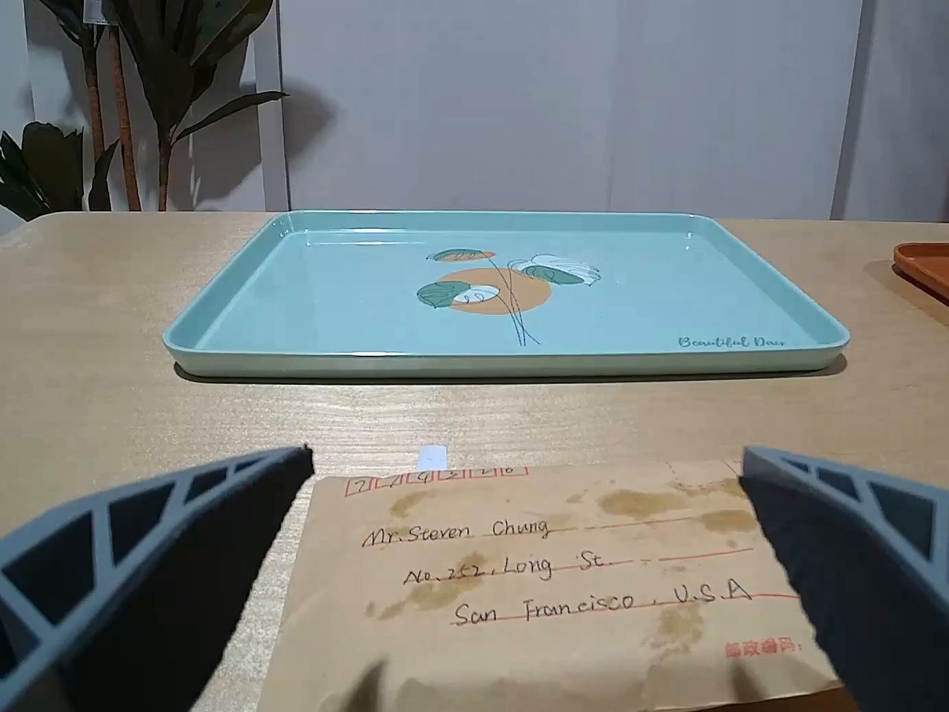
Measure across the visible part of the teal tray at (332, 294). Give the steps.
True size ~ 34.5 cm
Edge pixels: (198, 294), (804, 294)
Size in pixels = 804 - 198 = 606 px
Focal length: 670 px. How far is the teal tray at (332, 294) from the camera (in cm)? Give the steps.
Depth = focal length * true size / size in pixels = 670 * 34.5 / 606 = 38.1 cm
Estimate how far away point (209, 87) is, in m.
1.31
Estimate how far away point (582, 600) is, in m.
0.17
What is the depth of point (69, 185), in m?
1.06
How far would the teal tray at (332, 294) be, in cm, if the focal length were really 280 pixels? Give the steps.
Depth = focal length * true size / size in pixels = 280 * 34.5 / 606 = 15.9 cm
